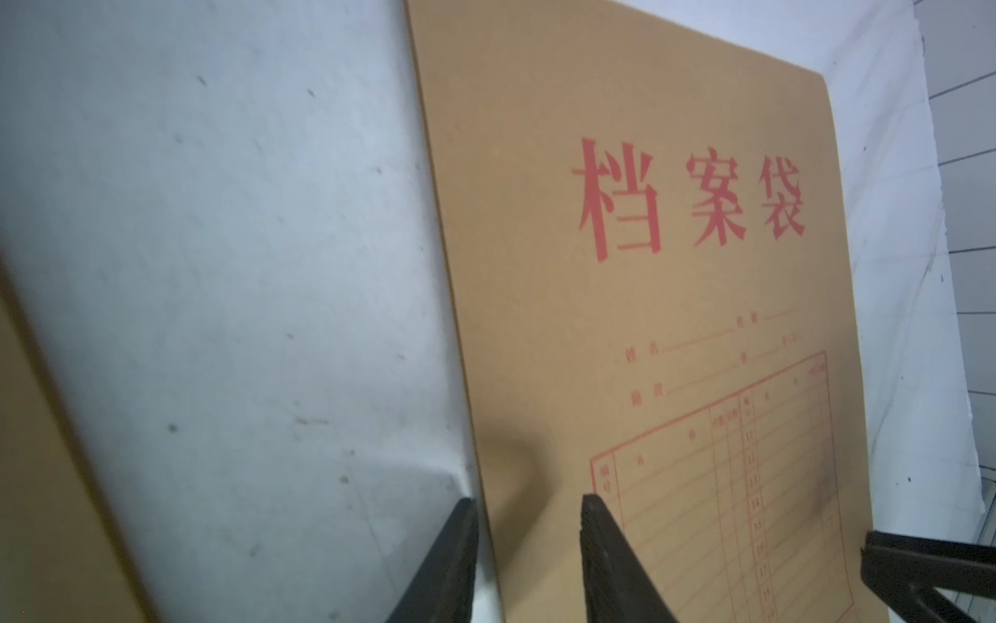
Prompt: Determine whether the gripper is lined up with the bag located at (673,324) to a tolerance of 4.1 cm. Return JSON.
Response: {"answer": false}

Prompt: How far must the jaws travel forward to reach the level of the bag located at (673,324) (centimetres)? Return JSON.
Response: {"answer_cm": 5.5}

